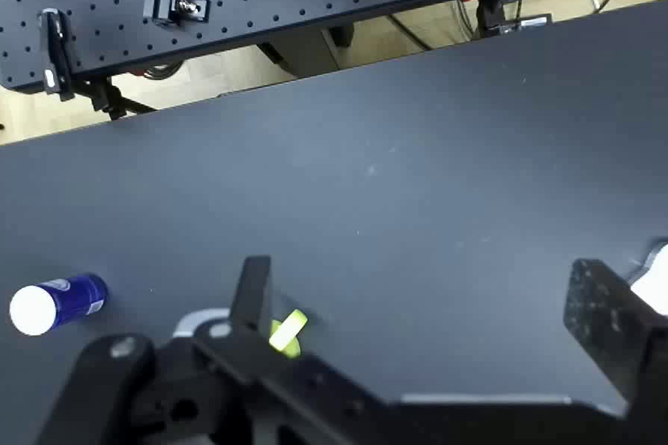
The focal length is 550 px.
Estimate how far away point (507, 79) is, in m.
0.61
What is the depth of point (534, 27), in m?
0.60
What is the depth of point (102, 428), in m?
0.09
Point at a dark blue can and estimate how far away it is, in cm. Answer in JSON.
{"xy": [49, 304], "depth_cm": 58.1}
